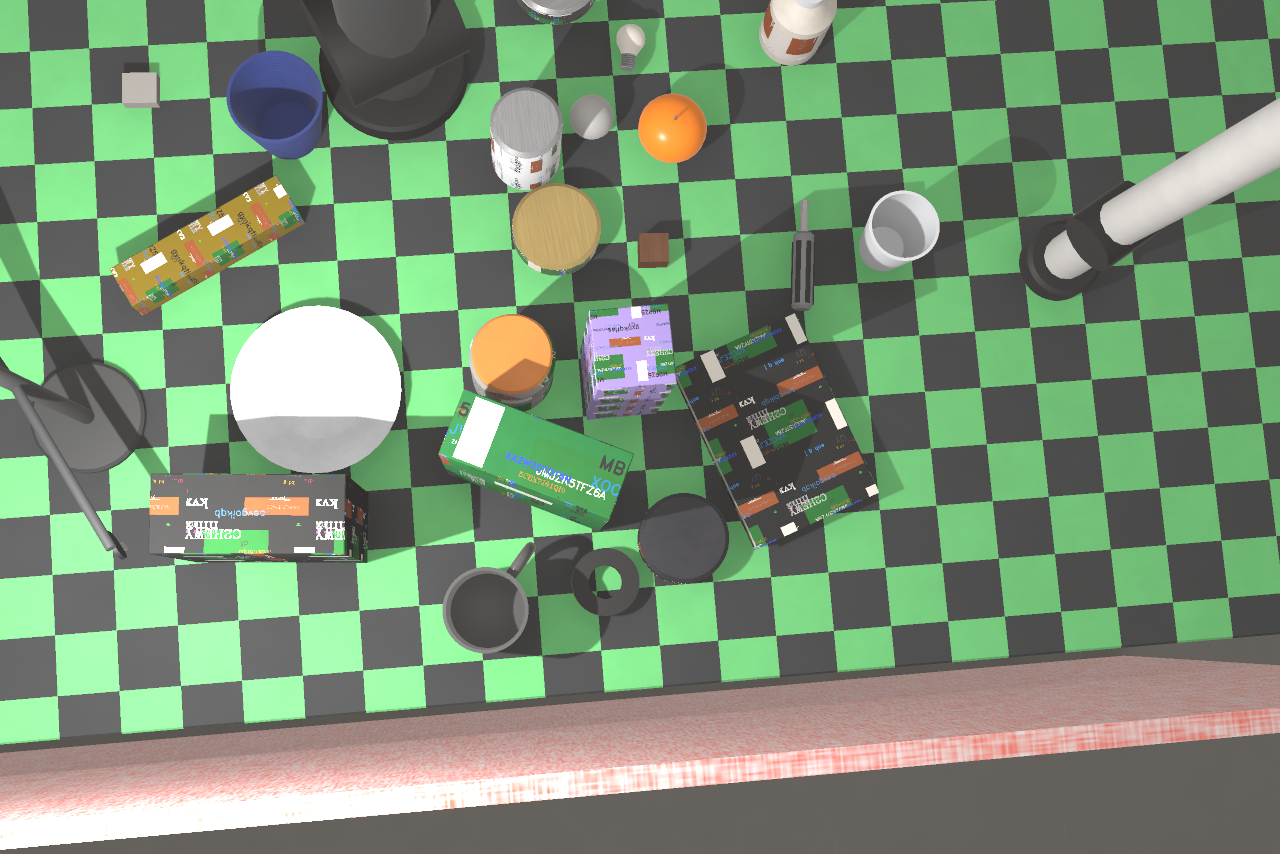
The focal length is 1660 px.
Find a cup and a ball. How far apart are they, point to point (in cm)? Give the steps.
Cup: pixel (898, 231), depth ≈ 163.5 cm
Ball: pixel (591, 117), depth ≈ 159.0 cm
Offset across the image ≈ 31.9 cm
Depth offset = 163.5 - 159.0 = 4.5 cm
Distance = sqrt(offset across the image^2 + depth offset^2) = sqrt(31.9^2 + 4.5^2) = 32.2 cm
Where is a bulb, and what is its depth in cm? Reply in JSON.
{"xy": [629, 45], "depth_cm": 161.9}
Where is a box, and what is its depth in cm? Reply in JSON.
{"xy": [627, 361], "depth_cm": 139.2}
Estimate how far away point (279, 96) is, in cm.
159.7
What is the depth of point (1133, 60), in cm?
168.1
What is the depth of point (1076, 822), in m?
2.317
